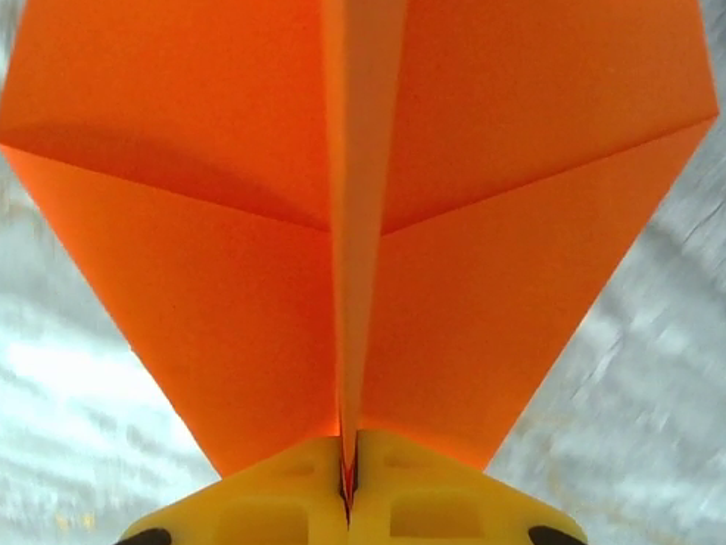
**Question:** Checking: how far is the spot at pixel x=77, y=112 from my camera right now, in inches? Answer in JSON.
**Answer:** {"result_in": 2.8}

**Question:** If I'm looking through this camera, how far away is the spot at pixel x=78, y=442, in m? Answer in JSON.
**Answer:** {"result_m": 0.153}

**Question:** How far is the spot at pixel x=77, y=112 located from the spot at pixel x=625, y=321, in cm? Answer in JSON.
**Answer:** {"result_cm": 13.1}

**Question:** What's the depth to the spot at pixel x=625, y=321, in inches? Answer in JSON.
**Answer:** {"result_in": 5.7}

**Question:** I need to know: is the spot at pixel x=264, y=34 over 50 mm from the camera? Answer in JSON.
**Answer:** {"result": true}

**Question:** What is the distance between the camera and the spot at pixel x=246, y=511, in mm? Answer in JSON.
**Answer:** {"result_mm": 71}

